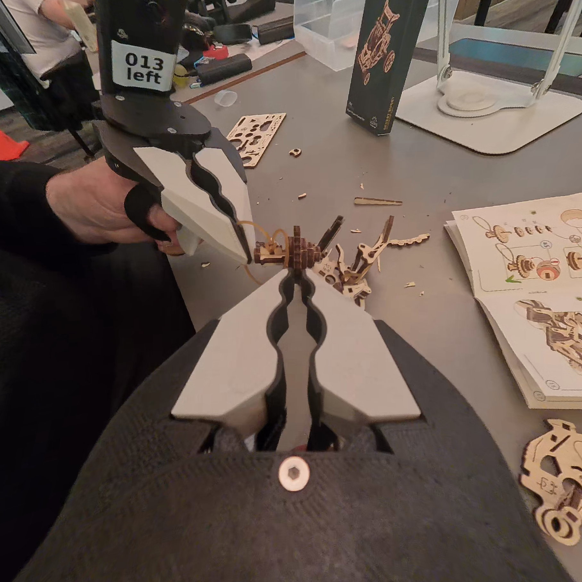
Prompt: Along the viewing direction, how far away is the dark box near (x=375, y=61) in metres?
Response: Around 0.335 m.

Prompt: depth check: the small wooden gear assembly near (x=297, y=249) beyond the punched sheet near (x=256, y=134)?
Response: Nope.

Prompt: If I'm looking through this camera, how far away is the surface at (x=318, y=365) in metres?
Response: Around 0.076 m.

